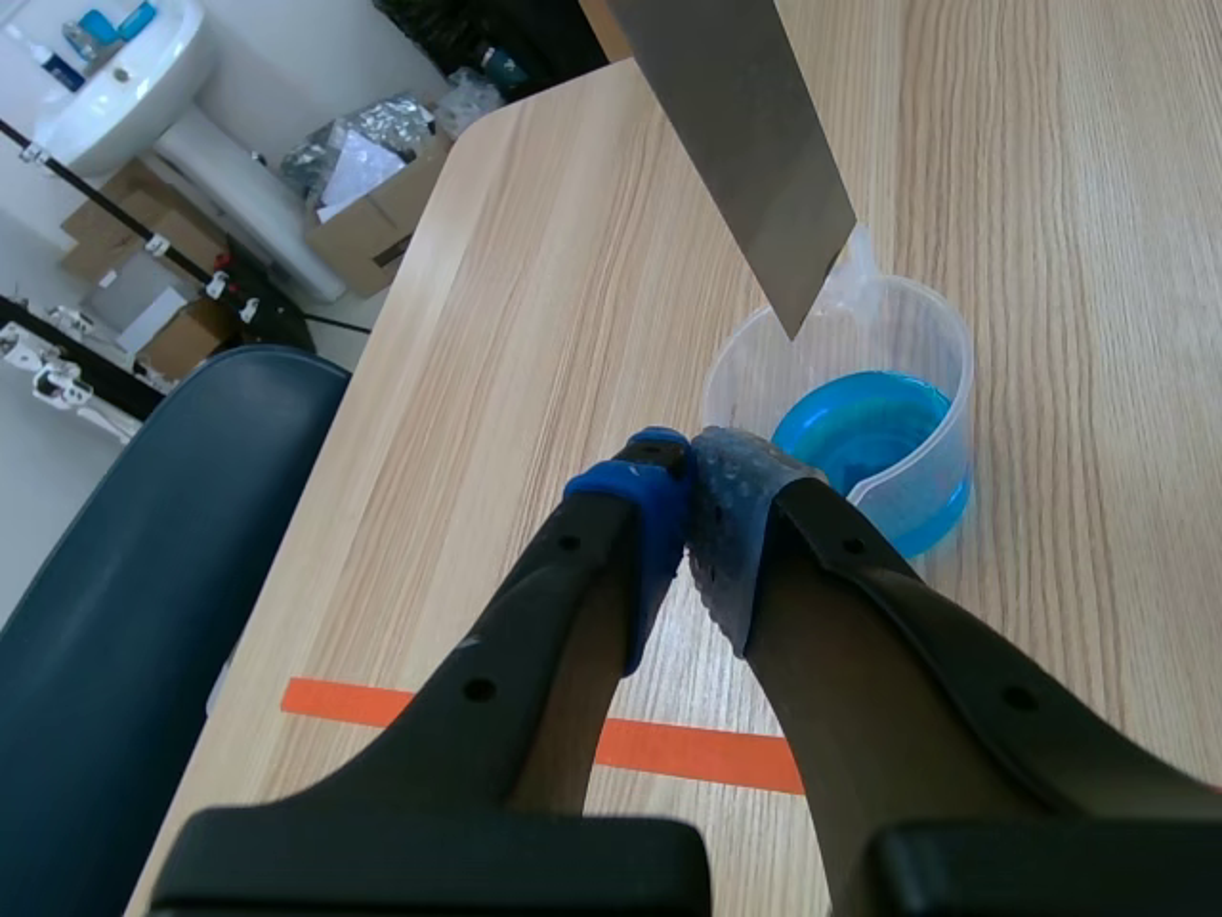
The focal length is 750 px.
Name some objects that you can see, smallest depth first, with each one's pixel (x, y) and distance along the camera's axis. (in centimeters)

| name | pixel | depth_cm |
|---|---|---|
| orange tape strip | [737, 759] | 29.4 |
| clear plastic cup | [873, 390] | 31.4 |
| dark blue chair | [113, 654] | 49.8 |
| white pedestal sink | [140, 100] | 174.9 |
| cardboard box | [203, 325] | 191.1 |
| cardboard box | [104, 245] | 195.9 |
| clear plastic bag | [472, 96] | 201.3 |
| cardboard box | [365, 243] | 202.7 |

